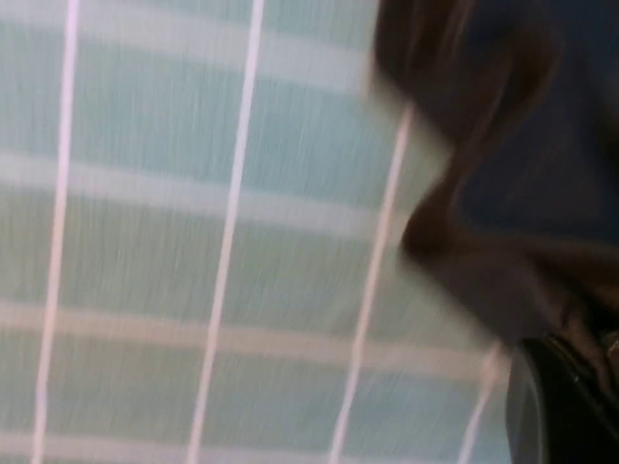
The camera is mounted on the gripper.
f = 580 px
**Question:** Estimate, in the real 3D scene, the distance from the spot at pixel (320, 357) to the spot at pixel (125, 316). In cm, please. A rough figure will do. Reply in plain English.
**Answer:** Best guess: 6 centimeters.

**Question:** Length of the straight line joining the spot at pixel (102, 276) and the spot at pixel (220, 49) (cm)? A rough figure will do. Reply in plain English.
**Answer:** Estimated: 8 centimeters.

**Question:** depth check: the spot at pixel (320, 357) vs the spot at pixel (258, 21), which is farther
Reply in plain English.
**Answer:** The spot at pixel (320, 357) is the more distant one.

